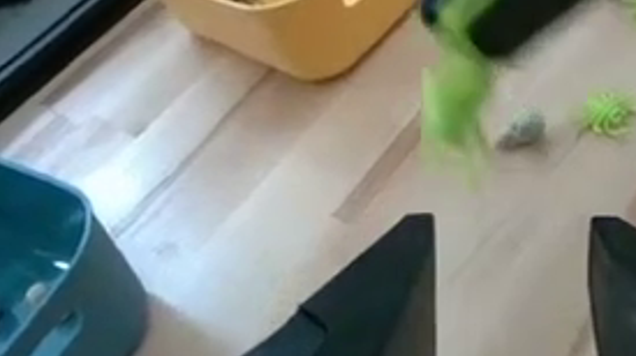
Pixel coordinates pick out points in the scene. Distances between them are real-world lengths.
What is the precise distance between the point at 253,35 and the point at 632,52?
17.5 centimetres

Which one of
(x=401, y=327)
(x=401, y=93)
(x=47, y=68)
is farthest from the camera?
(x=47, y=68)

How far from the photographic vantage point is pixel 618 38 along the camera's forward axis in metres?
0.321

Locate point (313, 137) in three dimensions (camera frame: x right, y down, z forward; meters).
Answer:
(-0.001, -0.019, 0.355)

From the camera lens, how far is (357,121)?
351mm

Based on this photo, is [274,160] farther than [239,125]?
No

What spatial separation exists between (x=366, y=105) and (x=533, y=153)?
0.290ft

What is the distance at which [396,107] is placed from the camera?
34.7cm

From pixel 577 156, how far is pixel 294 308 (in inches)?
5.00

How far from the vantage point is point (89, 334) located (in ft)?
0.952

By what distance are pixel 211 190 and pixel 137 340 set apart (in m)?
0.075

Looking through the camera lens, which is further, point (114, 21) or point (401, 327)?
point (114, 21)

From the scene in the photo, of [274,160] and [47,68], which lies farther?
[47,68]

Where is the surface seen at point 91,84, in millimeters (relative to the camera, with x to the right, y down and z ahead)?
(-126, -54, 449)

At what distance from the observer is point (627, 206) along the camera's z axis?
26.9 centimetres

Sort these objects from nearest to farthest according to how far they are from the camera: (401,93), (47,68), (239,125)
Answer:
(401,93) < (239,125) < (47,68)

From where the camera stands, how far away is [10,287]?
36.2cm

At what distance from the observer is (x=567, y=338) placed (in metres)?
0.249

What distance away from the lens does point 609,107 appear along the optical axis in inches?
11.72

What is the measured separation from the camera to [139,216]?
0.366 metres

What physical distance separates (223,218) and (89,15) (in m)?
0.194

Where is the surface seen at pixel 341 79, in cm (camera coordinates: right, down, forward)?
(1.2, -4.9, 37.3)

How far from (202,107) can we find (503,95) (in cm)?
15.8
